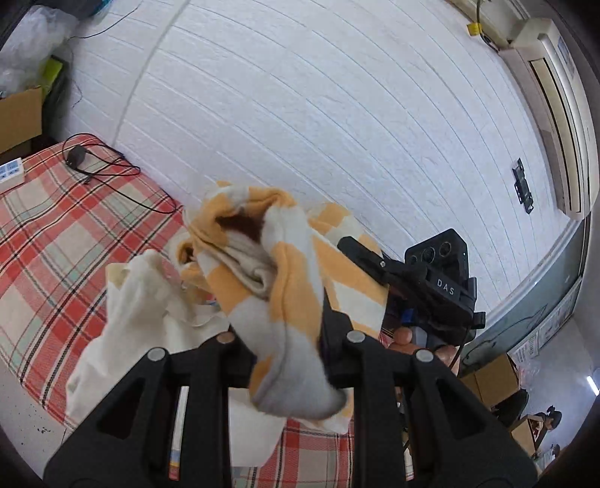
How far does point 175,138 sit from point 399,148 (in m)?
0.556

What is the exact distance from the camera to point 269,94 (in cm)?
44.0

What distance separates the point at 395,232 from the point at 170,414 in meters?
0.644

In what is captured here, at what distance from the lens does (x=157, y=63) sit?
386 mm

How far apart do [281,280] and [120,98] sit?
714 millimetres

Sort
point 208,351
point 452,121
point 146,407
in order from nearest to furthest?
point 146,407, point 208,351, point 452,121

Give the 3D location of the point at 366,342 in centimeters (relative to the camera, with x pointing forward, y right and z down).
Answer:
(7.5, 2.7, 3.8)

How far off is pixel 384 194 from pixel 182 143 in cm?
52.8

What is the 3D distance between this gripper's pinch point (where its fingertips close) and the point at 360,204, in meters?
0.484

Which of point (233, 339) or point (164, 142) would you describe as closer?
point (233, 339)

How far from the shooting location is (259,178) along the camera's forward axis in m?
0.551

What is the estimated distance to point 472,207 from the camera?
1.744 ft

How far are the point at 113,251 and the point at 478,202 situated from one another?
3.119 feet

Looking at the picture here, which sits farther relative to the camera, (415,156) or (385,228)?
(385,228)

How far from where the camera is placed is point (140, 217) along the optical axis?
47.6 cm

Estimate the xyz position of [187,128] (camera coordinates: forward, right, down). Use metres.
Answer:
(0.486, -0.257, -0.270)

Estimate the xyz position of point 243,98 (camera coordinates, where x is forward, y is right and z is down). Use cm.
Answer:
(44.7, -10.7, -31.4)

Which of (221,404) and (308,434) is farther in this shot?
(308,434)

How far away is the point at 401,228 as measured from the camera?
59.2cm

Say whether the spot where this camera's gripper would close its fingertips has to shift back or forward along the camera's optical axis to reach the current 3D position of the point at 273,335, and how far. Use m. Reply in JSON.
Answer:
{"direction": "back", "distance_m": 0.051}

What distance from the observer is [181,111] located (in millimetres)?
462

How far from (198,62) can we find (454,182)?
721 mm

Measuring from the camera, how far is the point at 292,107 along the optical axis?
17.90 inches

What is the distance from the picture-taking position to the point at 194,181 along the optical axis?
0.562 meters

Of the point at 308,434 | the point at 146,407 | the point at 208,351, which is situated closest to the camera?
the point at 146,407

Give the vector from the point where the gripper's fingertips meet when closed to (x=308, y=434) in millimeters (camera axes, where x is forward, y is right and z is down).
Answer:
(222, 35, 377)

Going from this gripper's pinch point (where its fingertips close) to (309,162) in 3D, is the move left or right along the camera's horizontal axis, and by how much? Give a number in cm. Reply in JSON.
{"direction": "right", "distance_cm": 4.2}
